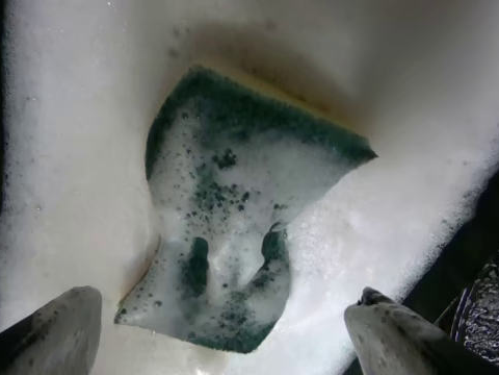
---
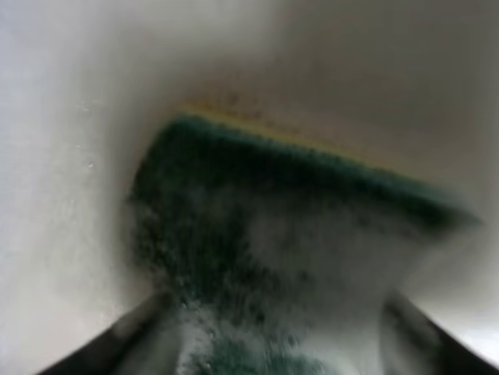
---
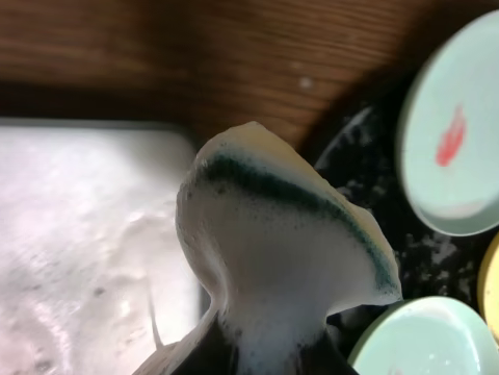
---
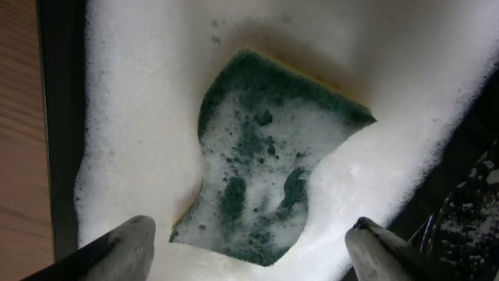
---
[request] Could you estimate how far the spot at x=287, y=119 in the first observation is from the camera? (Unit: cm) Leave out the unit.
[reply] 12
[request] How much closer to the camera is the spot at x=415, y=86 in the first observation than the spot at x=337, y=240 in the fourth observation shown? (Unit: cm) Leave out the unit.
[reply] 4
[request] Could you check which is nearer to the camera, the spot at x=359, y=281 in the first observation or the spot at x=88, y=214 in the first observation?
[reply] spot at x=88, y=214 in the first observation
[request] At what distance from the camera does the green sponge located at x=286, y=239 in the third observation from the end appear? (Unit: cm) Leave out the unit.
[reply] 8
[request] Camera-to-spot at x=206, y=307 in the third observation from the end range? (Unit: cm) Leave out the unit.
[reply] 9
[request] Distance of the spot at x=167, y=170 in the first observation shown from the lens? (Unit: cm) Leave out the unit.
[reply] 12
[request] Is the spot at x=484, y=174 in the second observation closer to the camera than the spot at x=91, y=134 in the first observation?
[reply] yes
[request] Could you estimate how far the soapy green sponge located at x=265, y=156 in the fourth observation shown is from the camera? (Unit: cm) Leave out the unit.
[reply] 13
